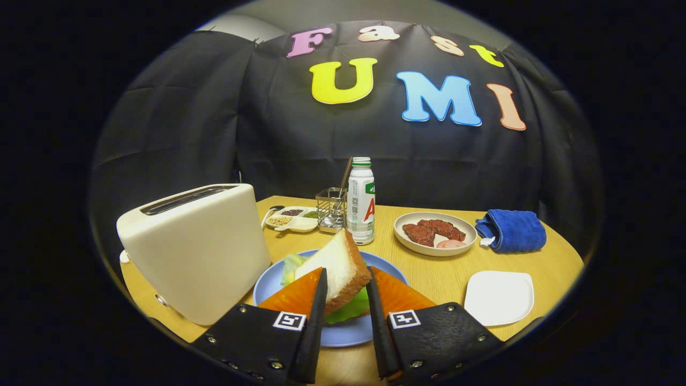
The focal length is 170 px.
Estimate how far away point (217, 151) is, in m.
0.669
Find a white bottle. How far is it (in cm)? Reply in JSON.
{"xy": [360, 181], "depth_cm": 35.1}
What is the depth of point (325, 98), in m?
0.657
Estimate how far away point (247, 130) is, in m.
0.756
